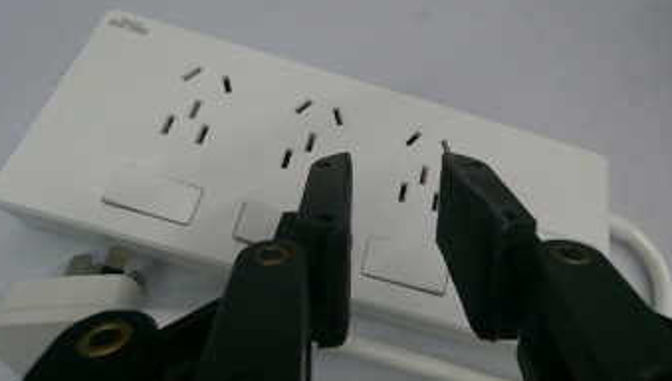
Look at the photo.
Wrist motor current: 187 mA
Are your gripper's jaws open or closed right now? My gripper's jaws are open.
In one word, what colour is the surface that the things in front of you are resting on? Grey
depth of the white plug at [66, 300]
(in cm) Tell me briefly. Estimated at 12.3 centimetres.
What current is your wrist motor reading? My wrist motor current reads 187 mA.
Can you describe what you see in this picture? Two black gripper fingers reach over a white power strip with several sockets and rectangular switches, with a white plug and cable beside it.
